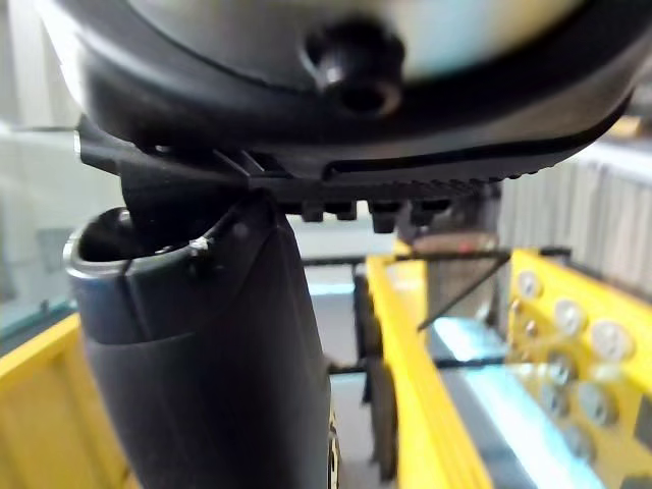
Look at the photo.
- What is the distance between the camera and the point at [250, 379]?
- 64 millimetres
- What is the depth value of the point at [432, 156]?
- 66 millimetres
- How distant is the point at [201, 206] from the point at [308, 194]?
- 27 millimetres
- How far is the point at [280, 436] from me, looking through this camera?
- 70 millimetres
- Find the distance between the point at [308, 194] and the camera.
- 84 millimetres
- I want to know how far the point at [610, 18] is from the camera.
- 43 millimetres
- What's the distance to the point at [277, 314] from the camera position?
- 72 millimetres
